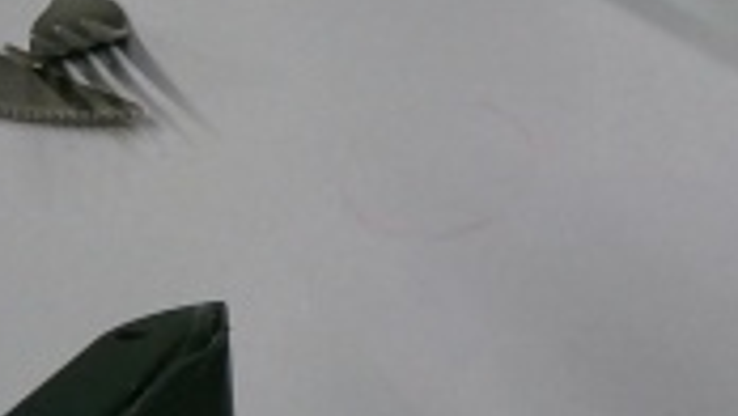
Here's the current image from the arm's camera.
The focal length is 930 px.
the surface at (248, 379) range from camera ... 16cm.
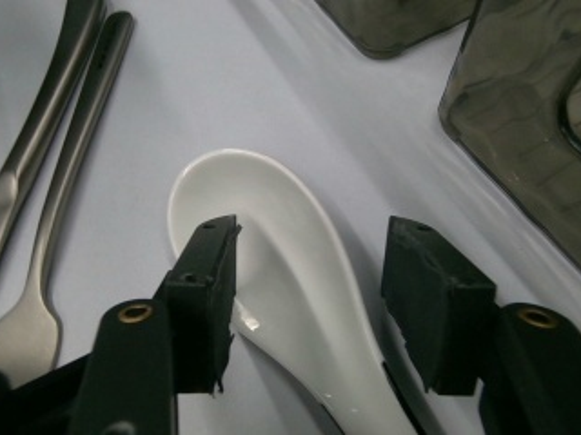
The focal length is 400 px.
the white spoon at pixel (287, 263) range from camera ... 12cm.
